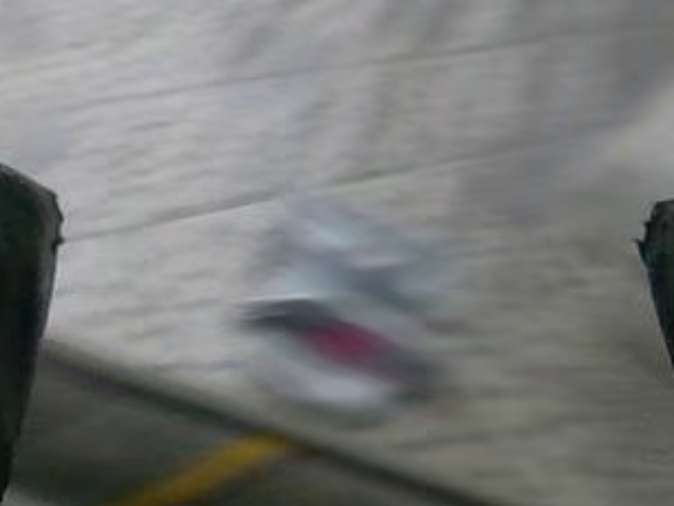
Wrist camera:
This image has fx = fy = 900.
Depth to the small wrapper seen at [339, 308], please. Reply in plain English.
The camera is separated from the small wrapper seen at [339, 308] by 387 millimeters.
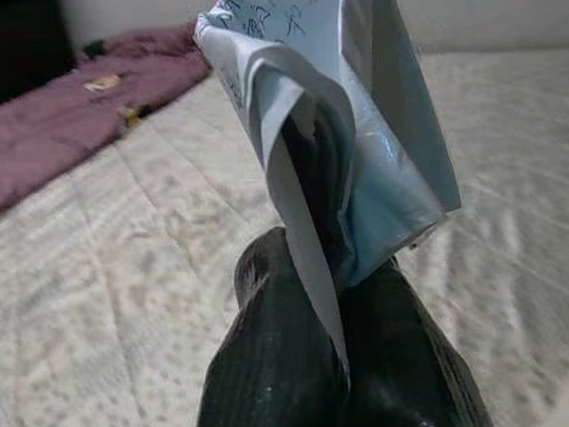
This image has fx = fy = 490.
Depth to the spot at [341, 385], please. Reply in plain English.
The camera is separated from the spot at [341, 385] by 60 millimeters.
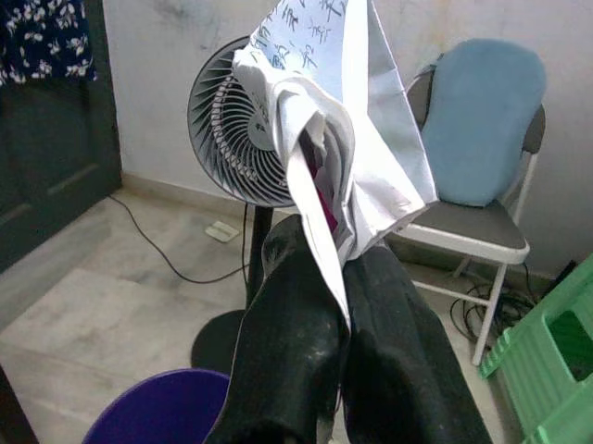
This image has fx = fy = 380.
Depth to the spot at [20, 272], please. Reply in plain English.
The camera is separated from the spot at [20, 272] by 1077 millimeters.
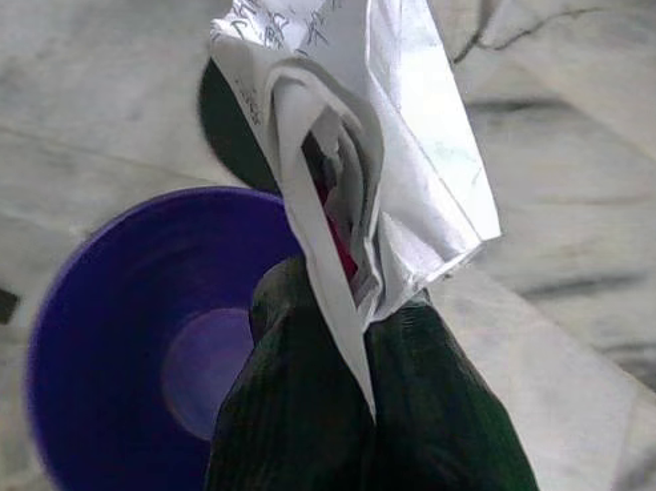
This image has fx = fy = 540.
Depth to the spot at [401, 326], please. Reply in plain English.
The camera is separated from the spot at [401, 326] by 66 millimeters.
